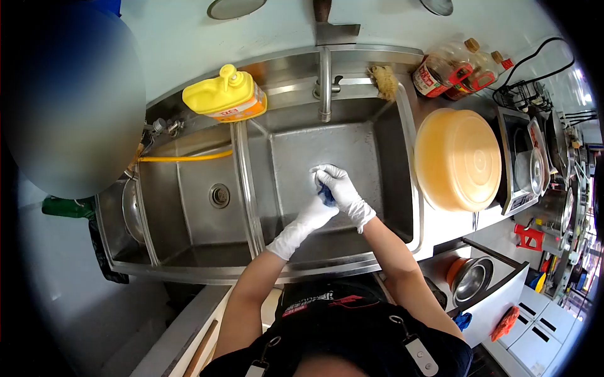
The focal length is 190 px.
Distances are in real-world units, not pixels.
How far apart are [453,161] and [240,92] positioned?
20.31 inches

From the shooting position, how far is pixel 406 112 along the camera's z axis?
0.48 meters

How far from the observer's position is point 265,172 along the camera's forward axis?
71.6 centimetres

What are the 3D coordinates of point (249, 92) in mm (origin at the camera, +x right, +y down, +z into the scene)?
(-130, -214, 331)

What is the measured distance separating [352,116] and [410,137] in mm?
289

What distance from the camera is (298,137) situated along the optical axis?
771mm

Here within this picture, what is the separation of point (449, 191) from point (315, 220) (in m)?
0.36

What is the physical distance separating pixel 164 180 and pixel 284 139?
1.941 feet

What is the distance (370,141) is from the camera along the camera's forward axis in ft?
2.51

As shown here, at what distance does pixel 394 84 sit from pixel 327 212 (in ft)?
1.35

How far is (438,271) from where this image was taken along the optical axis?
123.4 cm

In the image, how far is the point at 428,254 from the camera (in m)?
0.54

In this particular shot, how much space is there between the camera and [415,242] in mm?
535

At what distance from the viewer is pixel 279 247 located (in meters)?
0.38

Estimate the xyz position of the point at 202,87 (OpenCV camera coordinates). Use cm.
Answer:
(-22.1, -21.9, 28.7)

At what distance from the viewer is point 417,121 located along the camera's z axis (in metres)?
0.53

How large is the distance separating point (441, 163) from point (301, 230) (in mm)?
375

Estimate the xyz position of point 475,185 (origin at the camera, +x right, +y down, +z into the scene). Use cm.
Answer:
(45.9, -3.6, 40.7)
